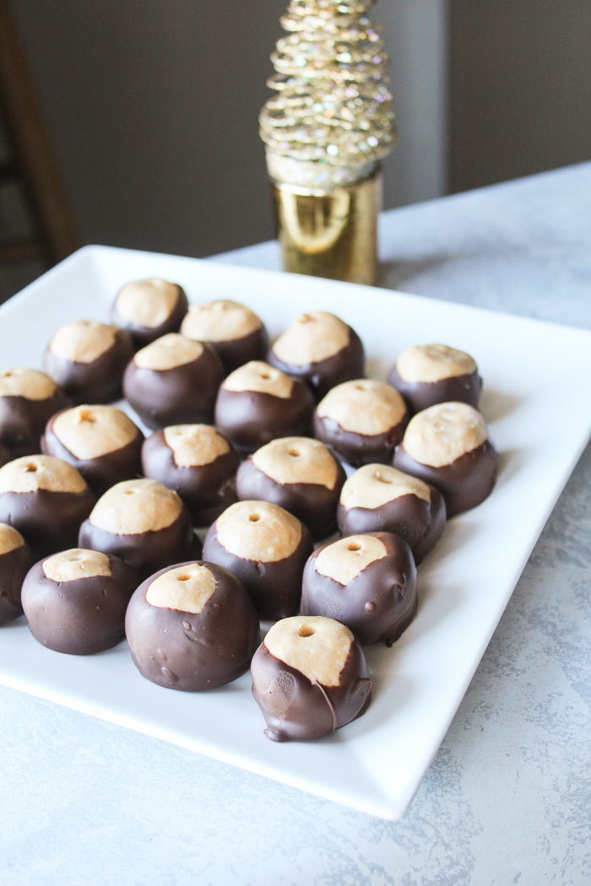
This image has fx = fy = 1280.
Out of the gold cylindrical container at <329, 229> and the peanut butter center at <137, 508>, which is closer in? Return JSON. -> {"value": "peanut butter center"}
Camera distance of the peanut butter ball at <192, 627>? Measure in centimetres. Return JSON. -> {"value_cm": 31.9}
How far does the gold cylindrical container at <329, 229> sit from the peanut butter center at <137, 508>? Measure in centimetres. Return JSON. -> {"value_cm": 17.3}
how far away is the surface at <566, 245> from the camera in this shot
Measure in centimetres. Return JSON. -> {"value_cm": 54.0}
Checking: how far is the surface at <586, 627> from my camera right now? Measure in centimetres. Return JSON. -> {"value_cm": 35.7}
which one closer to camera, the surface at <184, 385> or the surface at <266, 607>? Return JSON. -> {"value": "surface at <266, 607>"}
